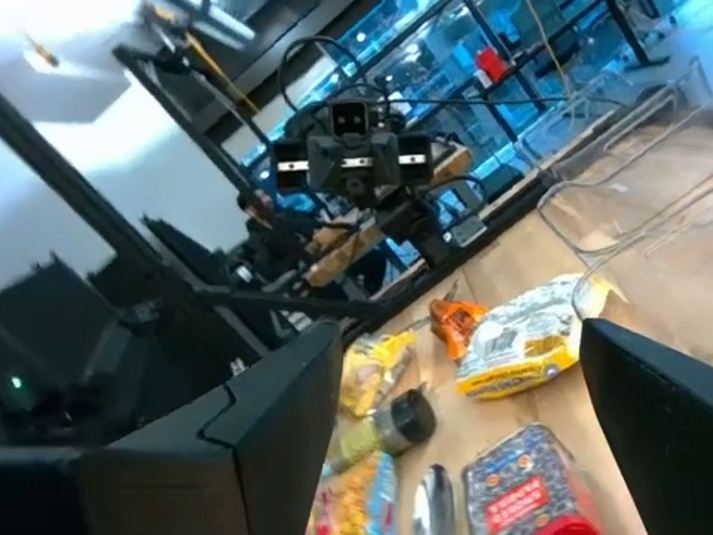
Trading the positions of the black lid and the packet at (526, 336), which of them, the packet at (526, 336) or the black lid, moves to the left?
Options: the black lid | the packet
the packet
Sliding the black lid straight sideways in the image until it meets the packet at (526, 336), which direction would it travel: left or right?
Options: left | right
right
